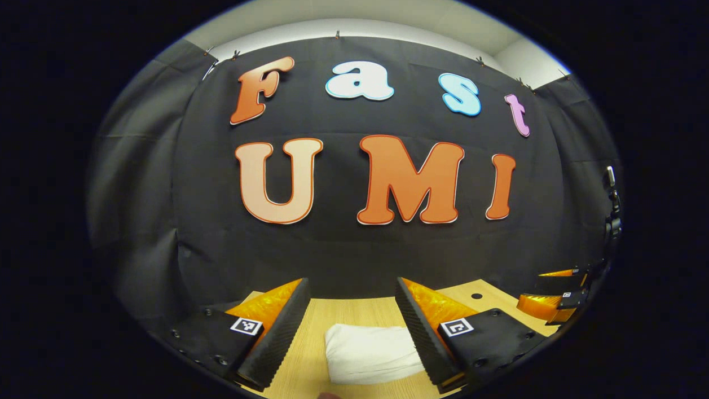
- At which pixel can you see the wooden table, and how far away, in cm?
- x=353, y=310, 54.5 centimeters
